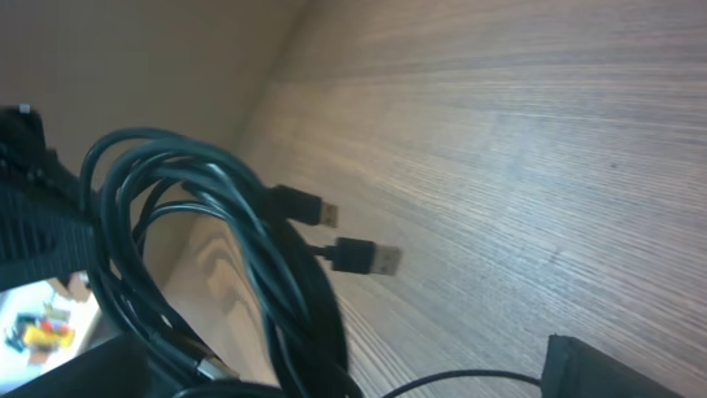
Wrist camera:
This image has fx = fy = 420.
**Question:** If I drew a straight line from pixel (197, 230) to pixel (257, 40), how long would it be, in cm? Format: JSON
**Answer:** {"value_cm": 40.1}

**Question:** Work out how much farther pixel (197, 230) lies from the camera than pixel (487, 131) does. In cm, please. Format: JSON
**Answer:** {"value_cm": 48.7}

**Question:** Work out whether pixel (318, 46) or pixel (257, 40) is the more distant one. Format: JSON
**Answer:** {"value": "pixel (257, 40)"}

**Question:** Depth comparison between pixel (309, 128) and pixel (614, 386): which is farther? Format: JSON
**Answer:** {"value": "pixel (309, 128)"}

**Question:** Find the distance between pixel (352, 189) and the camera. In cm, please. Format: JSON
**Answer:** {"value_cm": 49.1}

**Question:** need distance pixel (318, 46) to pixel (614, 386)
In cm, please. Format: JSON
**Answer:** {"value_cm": 73.2}

